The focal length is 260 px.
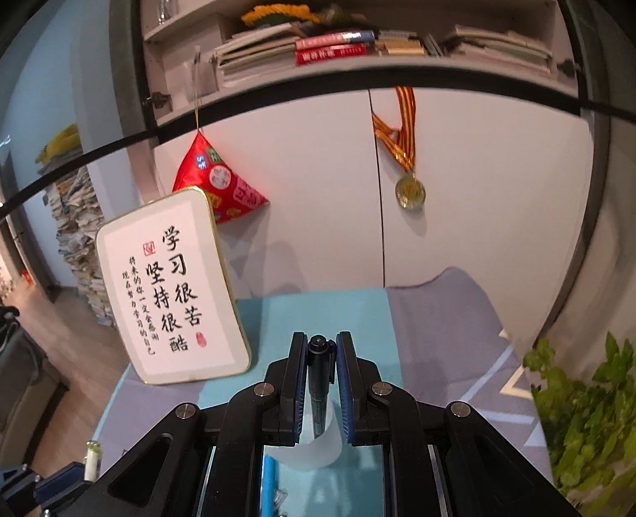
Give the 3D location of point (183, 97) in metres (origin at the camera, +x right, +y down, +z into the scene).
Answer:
(-0.347, -0.421, 0.504)

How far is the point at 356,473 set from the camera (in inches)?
7.03

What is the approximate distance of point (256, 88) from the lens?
423 millimetres

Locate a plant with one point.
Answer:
[595, 405]

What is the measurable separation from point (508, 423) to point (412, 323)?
0.19 meters

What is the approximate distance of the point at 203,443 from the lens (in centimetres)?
5.8

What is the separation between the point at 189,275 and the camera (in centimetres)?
28.3

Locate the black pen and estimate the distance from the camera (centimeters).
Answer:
(319,376), 11.7 centimeters

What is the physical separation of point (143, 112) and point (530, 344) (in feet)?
4.30

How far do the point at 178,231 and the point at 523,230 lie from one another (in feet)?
2.12

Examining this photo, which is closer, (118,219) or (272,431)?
(272,431)

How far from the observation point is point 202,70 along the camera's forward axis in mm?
431

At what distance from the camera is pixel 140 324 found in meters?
0.28

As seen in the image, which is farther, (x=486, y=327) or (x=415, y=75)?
(x=415, y=75)

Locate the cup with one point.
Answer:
(319, 451)

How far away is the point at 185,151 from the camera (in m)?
0.49

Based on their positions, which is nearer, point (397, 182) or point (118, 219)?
point (118, 219)

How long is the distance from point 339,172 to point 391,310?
27.6 centimetres

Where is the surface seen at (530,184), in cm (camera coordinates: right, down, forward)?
(44.0, -16.2, 38.3)

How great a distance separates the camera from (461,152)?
39.9cm

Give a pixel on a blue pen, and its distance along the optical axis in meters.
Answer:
[268, 485], 0.165 meters
